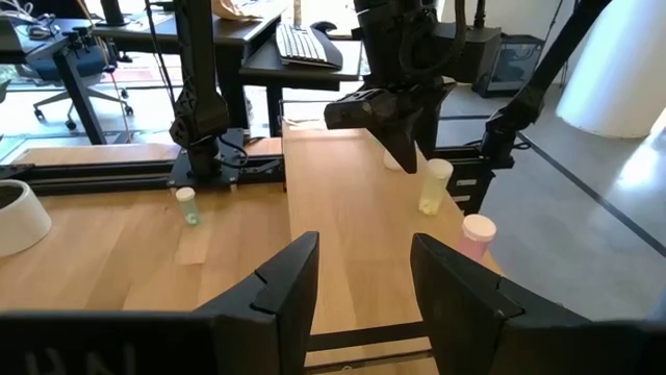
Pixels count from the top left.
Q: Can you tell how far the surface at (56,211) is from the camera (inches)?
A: 22.6
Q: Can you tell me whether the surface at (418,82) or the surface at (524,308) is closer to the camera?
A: surface at (524,308)
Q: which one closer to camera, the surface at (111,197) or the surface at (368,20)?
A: surface at (368,20)
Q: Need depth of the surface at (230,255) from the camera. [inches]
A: 20.2
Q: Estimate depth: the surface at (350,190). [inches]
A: 16.4
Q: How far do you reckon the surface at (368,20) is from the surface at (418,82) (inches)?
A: 2.7
